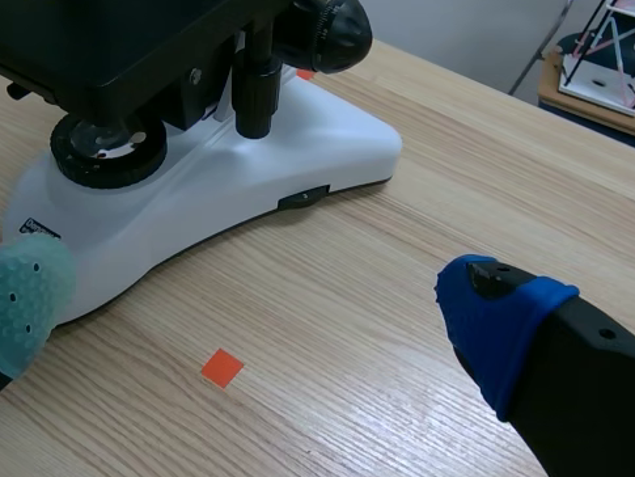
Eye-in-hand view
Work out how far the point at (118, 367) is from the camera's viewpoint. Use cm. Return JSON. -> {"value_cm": 30.0}
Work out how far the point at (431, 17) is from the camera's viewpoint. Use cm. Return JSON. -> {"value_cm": 147.2}
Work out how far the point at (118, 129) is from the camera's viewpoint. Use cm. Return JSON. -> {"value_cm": 28.8}
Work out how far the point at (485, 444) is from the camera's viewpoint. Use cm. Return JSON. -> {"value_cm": 30.7}
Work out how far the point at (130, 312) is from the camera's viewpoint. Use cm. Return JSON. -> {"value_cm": 32.3}
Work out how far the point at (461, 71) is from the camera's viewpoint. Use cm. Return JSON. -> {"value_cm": 155.1}
